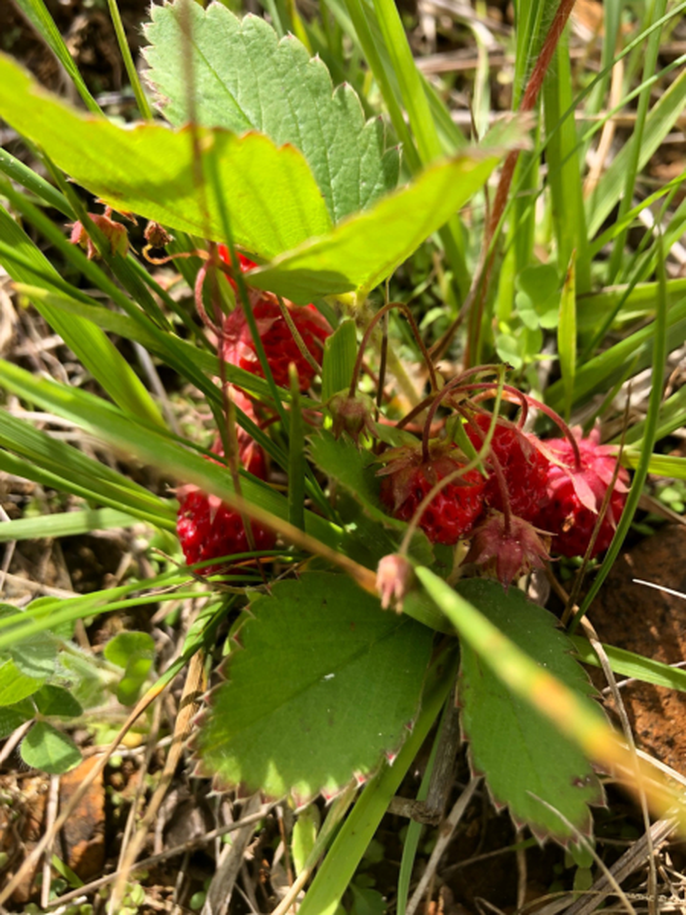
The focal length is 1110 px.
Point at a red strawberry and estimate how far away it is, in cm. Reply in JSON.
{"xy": [272, 333], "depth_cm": 13.7}
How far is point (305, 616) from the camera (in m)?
0.126
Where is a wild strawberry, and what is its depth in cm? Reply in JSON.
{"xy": [581, 494], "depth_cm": 12.9}
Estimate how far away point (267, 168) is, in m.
0.103
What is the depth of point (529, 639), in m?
0.128
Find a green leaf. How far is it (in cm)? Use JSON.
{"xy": [520, 726], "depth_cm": 12.0}
